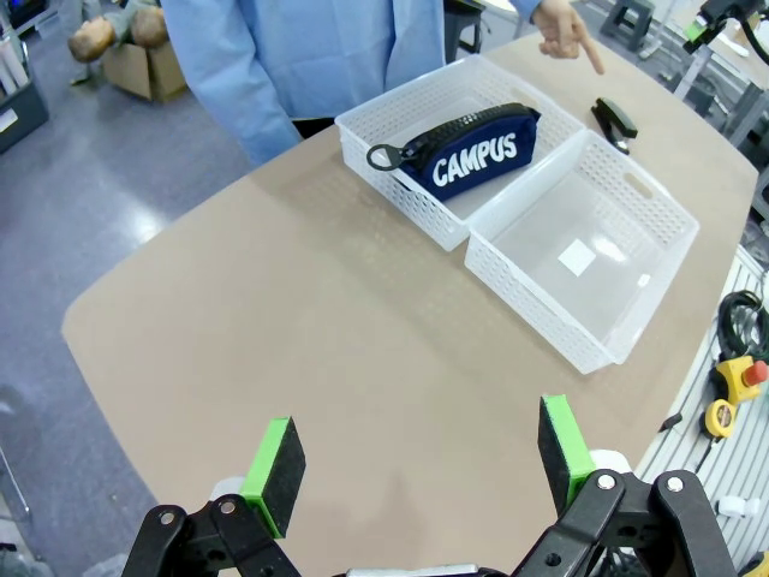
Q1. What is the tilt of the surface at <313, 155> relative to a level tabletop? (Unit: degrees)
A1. 0 degrees

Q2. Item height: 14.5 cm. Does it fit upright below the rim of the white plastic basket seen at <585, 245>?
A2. No

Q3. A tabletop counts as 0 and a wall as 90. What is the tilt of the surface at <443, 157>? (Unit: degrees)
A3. 83 degrees

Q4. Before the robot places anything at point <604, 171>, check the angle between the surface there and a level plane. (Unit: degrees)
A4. 82 degrees

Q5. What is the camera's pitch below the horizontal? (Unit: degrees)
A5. 62 degrees

